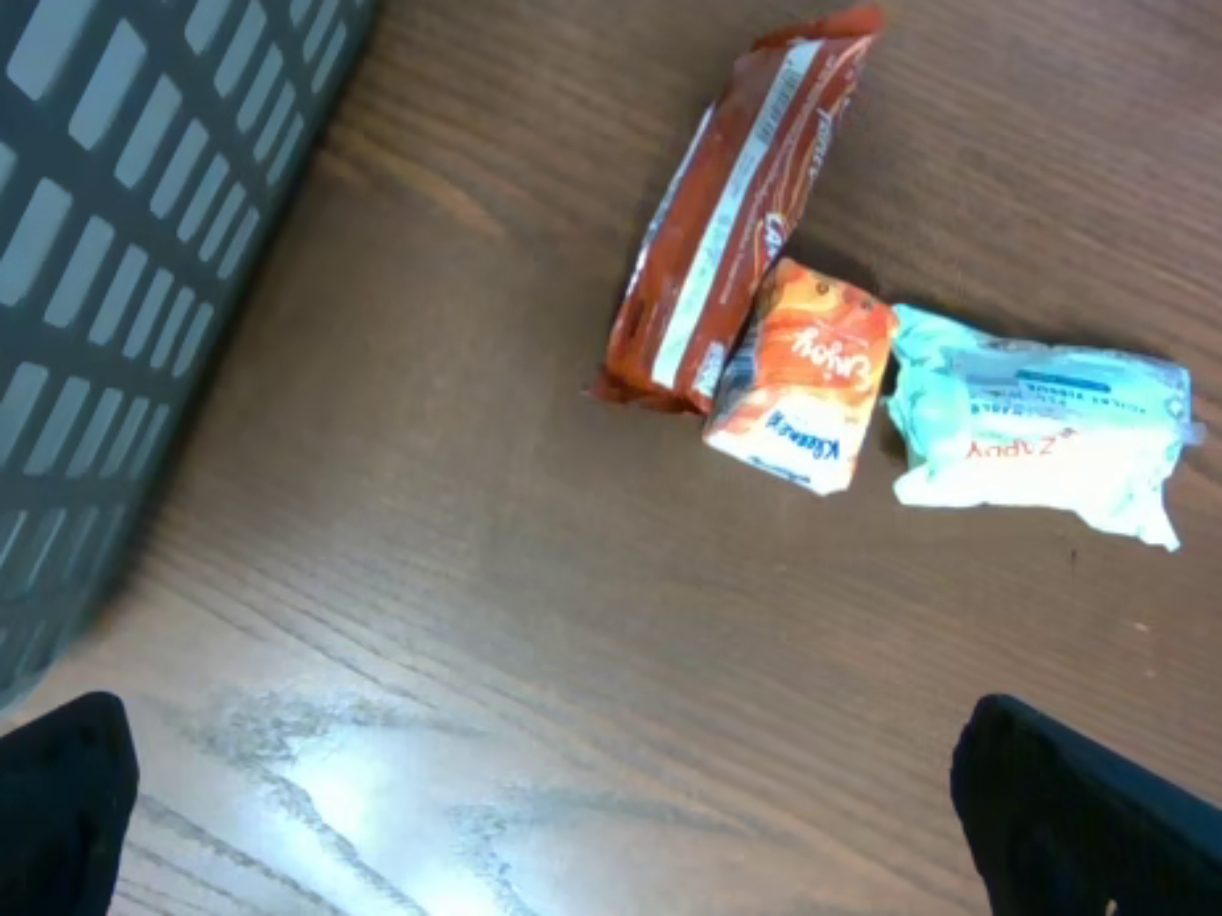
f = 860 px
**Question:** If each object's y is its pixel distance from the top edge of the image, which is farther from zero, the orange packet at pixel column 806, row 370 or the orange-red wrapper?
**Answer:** the orange packet

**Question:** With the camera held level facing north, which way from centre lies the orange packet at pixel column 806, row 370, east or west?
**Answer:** east

